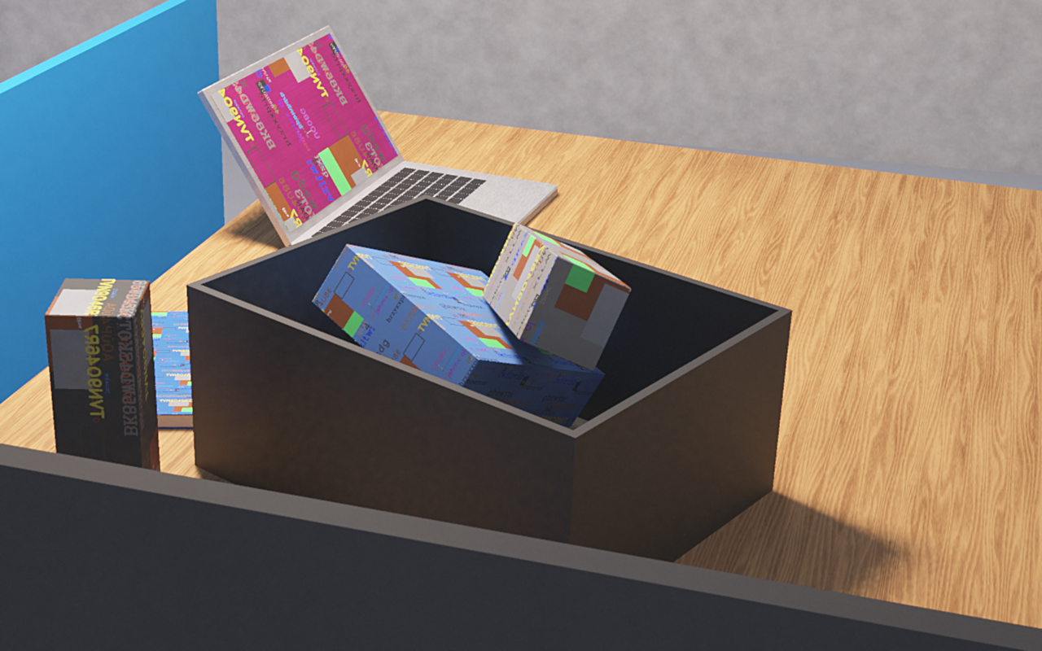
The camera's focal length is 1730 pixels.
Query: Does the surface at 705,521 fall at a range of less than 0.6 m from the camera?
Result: nope
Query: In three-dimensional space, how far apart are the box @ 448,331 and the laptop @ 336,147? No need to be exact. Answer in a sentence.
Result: A string stretched from the box @ 448,331 to the laptop @ 336,147 would measure 0.8 m.
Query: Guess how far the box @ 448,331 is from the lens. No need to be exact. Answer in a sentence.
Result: Seen from the camera, the box @ 448,331 lies at a depth of 1.4 m.
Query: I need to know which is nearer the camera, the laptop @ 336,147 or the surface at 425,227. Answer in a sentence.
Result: Comparing the laptop @ 336,147 and the surface at 425,227, the smaller distance from the camera belongs to the surface at 425,227.
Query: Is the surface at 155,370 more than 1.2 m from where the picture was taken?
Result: yep
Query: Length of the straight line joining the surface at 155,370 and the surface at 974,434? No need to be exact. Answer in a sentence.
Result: The surface at 155,370 and the surface at 974,434 are 0.8 m apart.
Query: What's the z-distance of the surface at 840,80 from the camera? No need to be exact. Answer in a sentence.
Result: The image puts the surface at 840,80 at a depth of 4.8 m.
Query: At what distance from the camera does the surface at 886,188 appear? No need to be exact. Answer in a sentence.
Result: The camera is separated from the surface at 886,188 by 2.2 m.
